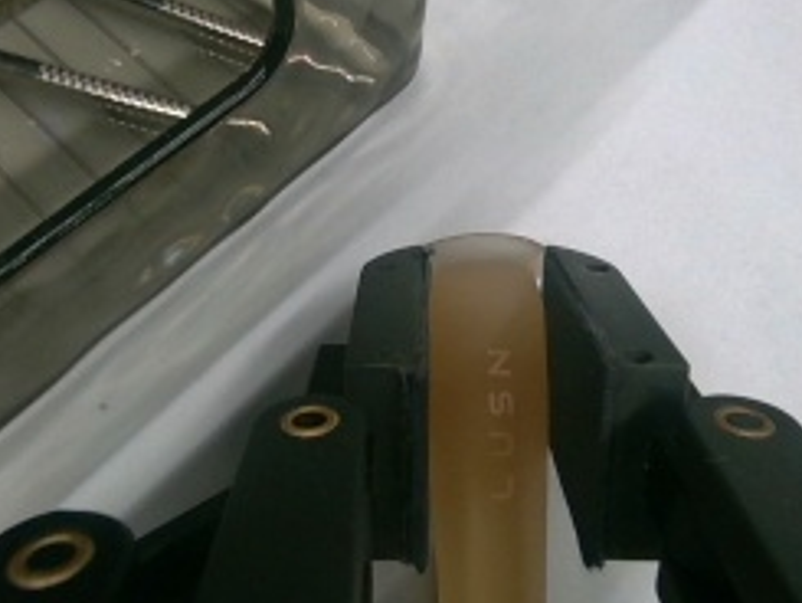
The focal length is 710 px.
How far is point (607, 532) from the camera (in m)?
0.074
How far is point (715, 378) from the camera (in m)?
0.115
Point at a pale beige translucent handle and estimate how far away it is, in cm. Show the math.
Pixel: (489, 391)
Opposite edges: (430, 445), (545, 445)
Span in pixels = 545 - 430 = 115 px
Actual span: about 1.3 cm
Depth = focal length * actual span / span in pixels = 710 * 1.3 / 115 = 8.0 cm
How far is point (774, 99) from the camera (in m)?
0.139
